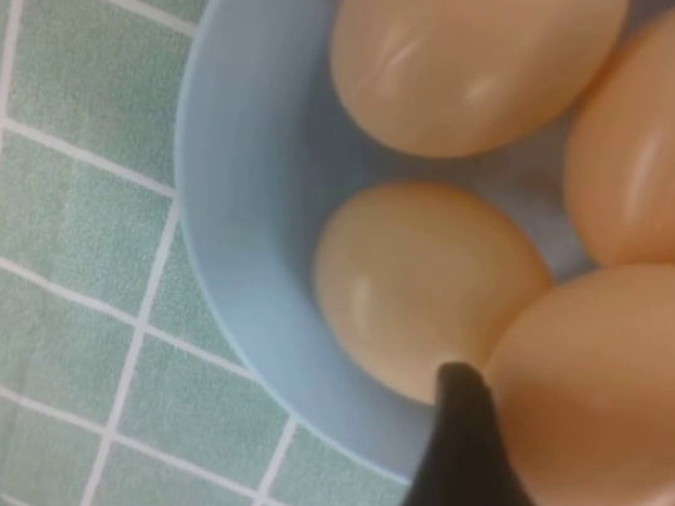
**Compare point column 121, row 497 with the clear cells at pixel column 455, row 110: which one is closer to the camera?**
not in view

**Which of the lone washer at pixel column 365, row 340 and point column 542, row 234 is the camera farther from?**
lone washer not found

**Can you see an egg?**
yes

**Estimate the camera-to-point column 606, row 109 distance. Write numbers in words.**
thirteen centimetres

